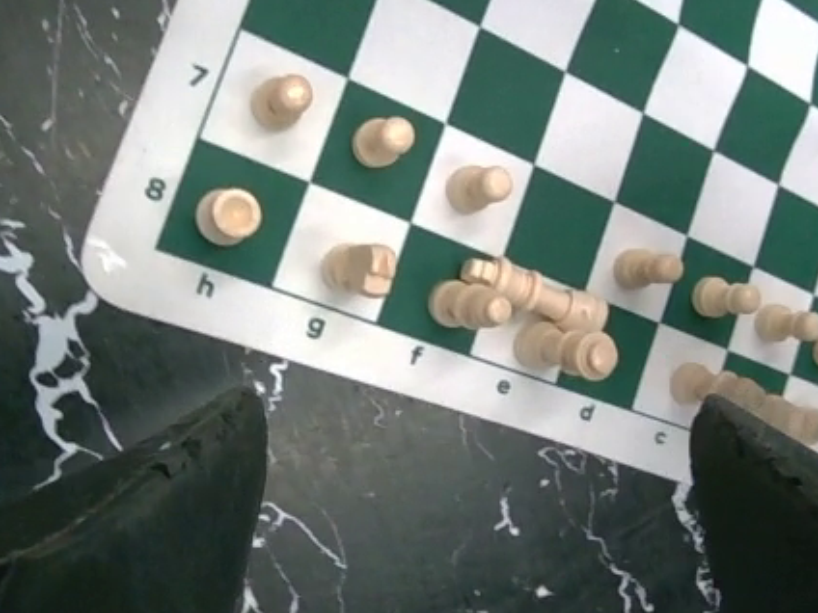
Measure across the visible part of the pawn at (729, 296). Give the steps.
Real size: about 2.7 cm
Opposite edges: (691, 296), (759, 296)
Size in the image = 759 - 691 = 68 px
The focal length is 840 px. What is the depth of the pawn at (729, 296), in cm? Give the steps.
Distance = focal length * real size / size in the image = 840 * 2.7 / 68 = 33.4 cm
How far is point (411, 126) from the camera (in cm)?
25.9
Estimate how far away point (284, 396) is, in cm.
27.5
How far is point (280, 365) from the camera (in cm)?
27.4
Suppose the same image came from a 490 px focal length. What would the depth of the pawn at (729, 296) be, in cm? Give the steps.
Distance = focal length * real size / size in the image = 490 * 2.7 / 68 = 19.5 cm
